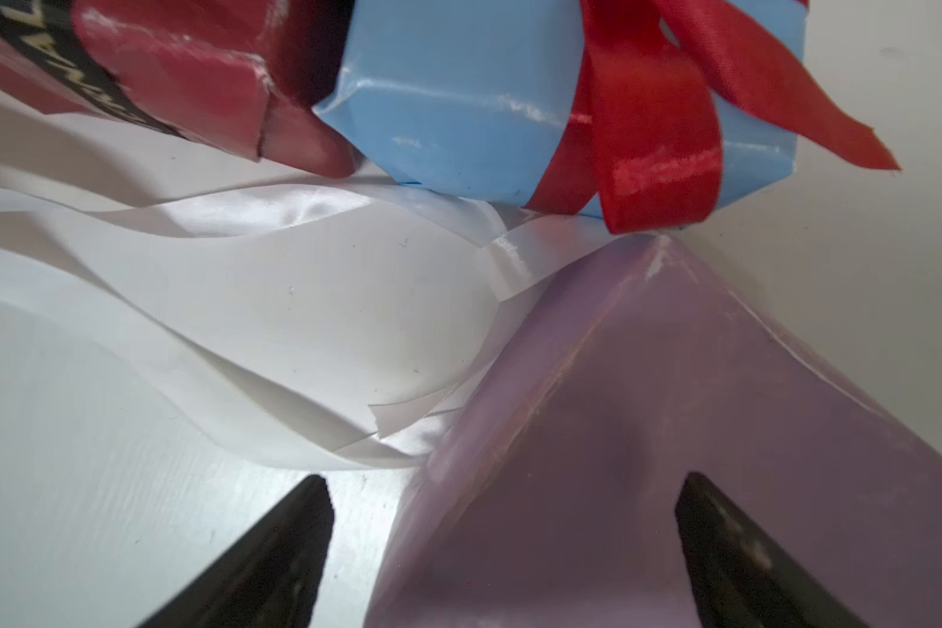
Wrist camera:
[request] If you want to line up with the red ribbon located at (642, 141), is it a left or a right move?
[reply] Right.
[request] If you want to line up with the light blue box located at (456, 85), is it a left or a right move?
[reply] Left.
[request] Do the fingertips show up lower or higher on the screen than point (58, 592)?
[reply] Higher.
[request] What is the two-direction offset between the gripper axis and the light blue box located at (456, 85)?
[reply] Left 13mm / up 82mm.
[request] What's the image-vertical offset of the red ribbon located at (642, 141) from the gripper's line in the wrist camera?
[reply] Up 72mm.
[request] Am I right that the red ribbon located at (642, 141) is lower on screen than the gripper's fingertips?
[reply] No.
